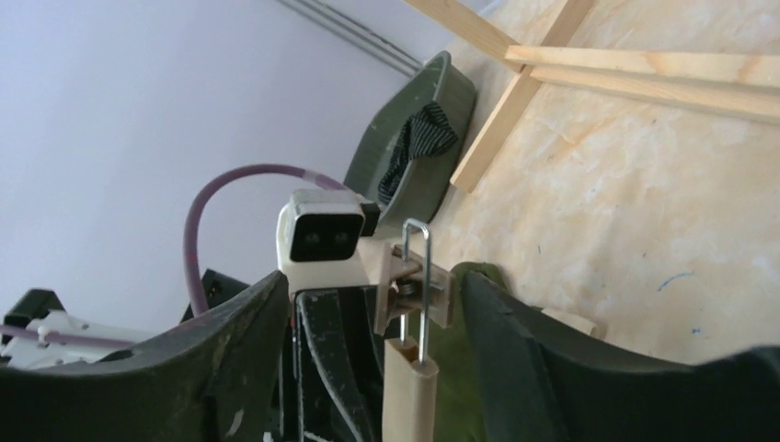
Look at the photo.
Prompt: Is the cloth at column 426, row 138 located at a straight-line distance of at most 0.59 metres from the gripper's fingertips?
Response: yes

Prompt: With respect to the cloth at column 426, row 138, where is the metal hook at column 426, row 294 in depth from the camera: closer or farther?
Response: closer

Prompt: Compared to the metal hook at column 426, row 294, is the cloth at column 426, row 138 down or up on screen?
Response: up

Prompt: If the goal is alignment with the metal hook at column 426, row 294, is the correct sideways move for the gripper right or left?
Response: right

